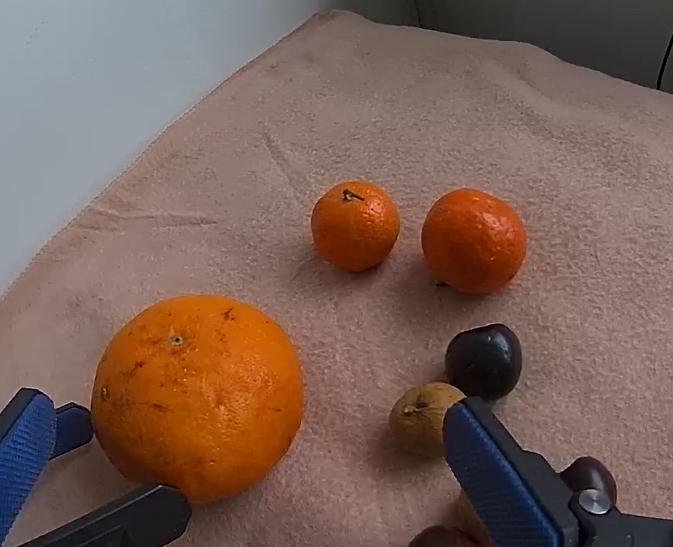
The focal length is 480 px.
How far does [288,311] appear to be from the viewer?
7.71 inches

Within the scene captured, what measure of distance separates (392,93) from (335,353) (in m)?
0.16

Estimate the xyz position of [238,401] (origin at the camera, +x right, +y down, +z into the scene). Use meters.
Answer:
(-0.027, 0.036, 0.129)

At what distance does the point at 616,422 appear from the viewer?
5.45 inches

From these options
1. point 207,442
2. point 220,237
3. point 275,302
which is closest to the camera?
point 207,442

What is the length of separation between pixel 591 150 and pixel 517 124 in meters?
0.04

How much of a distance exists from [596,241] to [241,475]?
0.16 metres

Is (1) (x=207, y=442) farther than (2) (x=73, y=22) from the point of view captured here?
No

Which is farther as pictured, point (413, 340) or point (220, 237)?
point (220, 237)

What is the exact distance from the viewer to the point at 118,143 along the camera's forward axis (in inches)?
10.44

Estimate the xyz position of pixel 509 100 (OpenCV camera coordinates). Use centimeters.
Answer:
(9.7, -9.1, 23.5)

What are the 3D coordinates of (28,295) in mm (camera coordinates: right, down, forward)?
(-179, 14, 238)

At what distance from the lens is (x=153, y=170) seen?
0.27 metres

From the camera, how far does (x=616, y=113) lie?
211 millimetres

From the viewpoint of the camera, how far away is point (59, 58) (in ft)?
0.69

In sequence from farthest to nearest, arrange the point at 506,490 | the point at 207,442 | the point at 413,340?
1. the point at 413,340
2. the point at 207,442
3. the point at 506,490

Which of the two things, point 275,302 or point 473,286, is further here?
point 275,302

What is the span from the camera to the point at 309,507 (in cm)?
14.6

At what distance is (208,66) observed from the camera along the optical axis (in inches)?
11.54

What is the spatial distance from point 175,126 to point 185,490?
0.24 metres

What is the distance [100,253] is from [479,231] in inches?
7.87

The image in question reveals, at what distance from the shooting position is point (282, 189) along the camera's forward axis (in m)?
0.24

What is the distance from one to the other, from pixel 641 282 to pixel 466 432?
0.375ft
